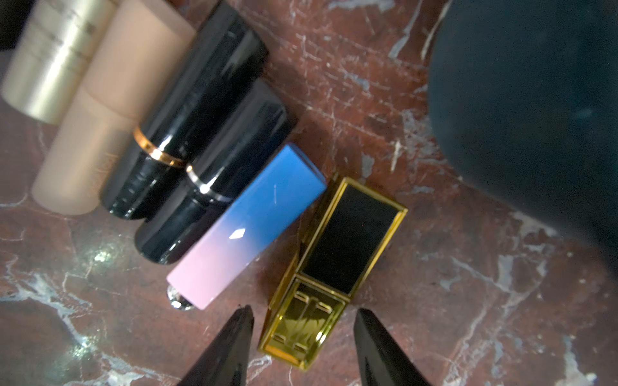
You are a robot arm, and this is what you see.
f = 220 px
Input: Give the distance from the end effector fingertips to the blue-to-pink lipstick @ <247, 224>. Measure in m. A rough figure will do. Use a full sentence.
Output: The gap from the gripper tips to the blue-to-pink lipstick @ <247, 224> is around 0.05 m.
Input: Side offset from my fingertips to the gold tube @ <53, 57> (m)? A rough figure will do. Use a full sentence.
Output: For the fingers to line up with the gold tube @ <53, 57>, the hand should shift 0.08 m left.
Input: Please give the three-axis offset from the jaws to the gold-and-black square lipstick @ <347, 234>. Measure in m. A rough figure will do. Use a full sentence.
Output: To touch the gold-and-black square lipstick @ <347, 234>, the robot must shift its gripper 0.01 m right, 0.04 m up and 0.00 m back.
Input: how far is the beige tube @ <110, 110> off the gripper centerline, left or right (m)? A rough figure will do. Use a full sentence.
Output: I need to move sideways to line up with the beige tube @ <110, 110>, and the move is 0.06 m left.
